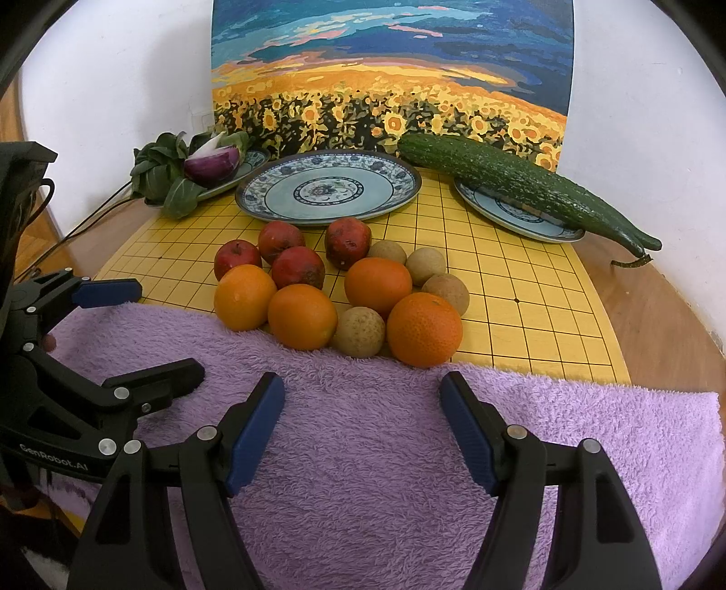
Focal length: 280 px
What's the range from the camera to the long green cucumber @ (521, 186)? -> roughly 207 millimetres
Please tell me the depth of the sunflower painting @ (389, 68) as seen from the camera. -> roughly 241 millimetres
The towel @ (363, 454) is it farther from camera than pixel (141, 194)? (yes/no) -> no
what's the real distance the sunflower painting @ (389, 68) to the small plate @ (521, 218) -> roughly 231 millimetres
